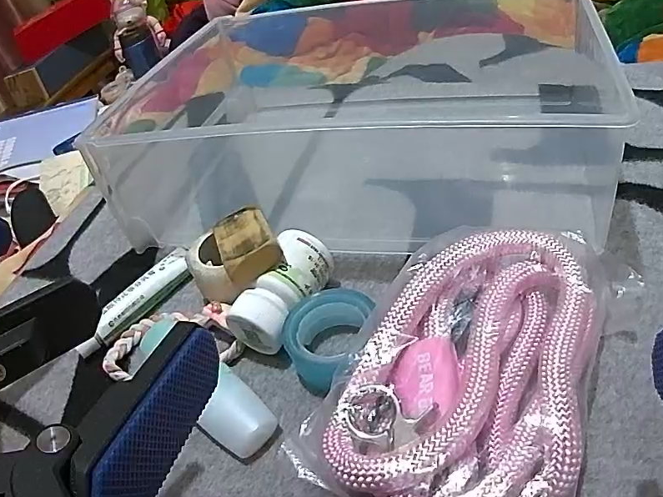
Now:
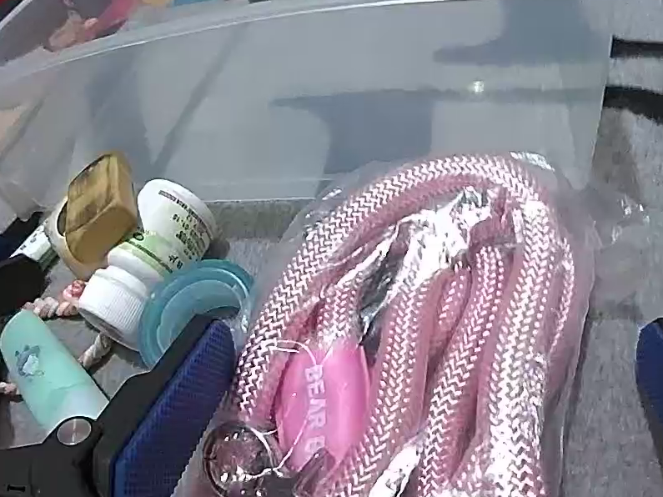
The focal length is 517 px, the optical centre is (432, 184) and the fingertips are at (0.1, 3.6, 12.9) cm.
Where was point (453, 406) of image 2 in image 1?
[514, 386]
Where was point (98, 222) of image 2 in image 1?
[255, 254]
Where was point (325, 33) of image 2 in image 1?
[407, 138]
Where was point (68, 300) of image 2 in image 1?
[209, 315]
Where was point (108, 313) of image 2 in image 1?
[260, 321]
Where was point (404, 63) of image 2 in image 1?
[468, 162]
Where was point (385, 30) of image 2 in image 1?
[453, 140]
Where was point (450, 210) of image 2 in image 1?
[509, 265]
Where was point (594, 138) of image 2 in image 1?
[608, 221]
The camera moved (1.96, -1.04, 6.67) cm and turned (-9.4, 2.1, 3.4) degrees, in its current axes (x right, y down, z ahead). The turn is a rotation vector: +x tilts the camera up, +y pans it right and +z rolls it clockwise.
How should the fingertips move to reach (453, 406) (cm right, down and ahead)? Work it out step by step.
Same point in image 1: (514, 386)
Lens distortion: noticeable, but triangulation still works here
Without the rotation = (514, 386) rotated by (9.4, -2.1, -3.4) degrees = (500, 288)
Parallax in y = 288 - 406 = -118 px
Pixels from centre = 288 - 184 = 104 px
Depth = (focal length * move down - pixels from centre * move ahead) / parallax = (517 * (-1.04) - 104 * 6.67) / (-118) = (-537.68 - 693.68) / (-118) = -1231.36 / (-118) = 10.4 cm
Right of the camera ≈ 0.5 cm
Down from the camera ≈ 4.8 cm
From the fingertips = (right, down, depth) - fingertips = (0.5, 4.8, 10.4) - (0.1, 3.6, 12.9) = (0.4, 1.2, -2.5) cm
Is that point where the fingertips would close? maybe
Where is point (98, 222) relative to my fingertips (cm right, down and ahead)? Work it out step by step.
Same point in image 1: (255, 254)
Lens distortion: too large to triangulate
Depth ≈ 12.5 cm
Right of the camera ≈ -9.5 cm
Down from the camera ≈ 1.1 cm
From the fingertips = (right, down, depth) - fingertips = (-9.5, 1.1, 12.5) - (0.1, 3.6, 12.9) = (-9.6, -2.5, -0.4) cm
Is that point where the fingertips would close? no
